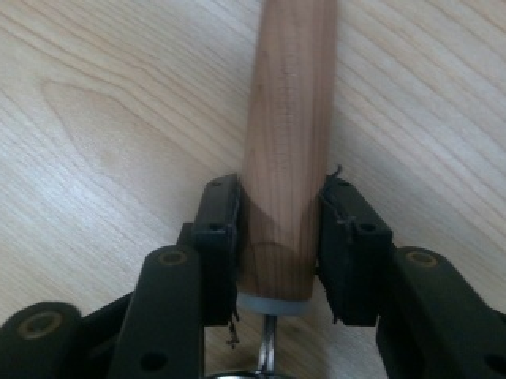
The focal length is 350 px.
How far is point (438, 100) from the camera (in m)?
0.115
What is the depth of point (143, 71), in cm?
11.4
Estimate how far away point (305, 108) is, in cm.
8.6
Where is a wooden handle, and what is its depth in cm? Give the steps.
Position in the image: (294, 71)
Opposite edges: (246, 143), (326, 152)
Apparent size = √((326 − 246)² + (152 − 143)²) = 81 px
Physical size ≈ 2.1 cm
Depth = focal length × physical size / apparent size = 350 × 2.1 / 81 = 9.1 cm
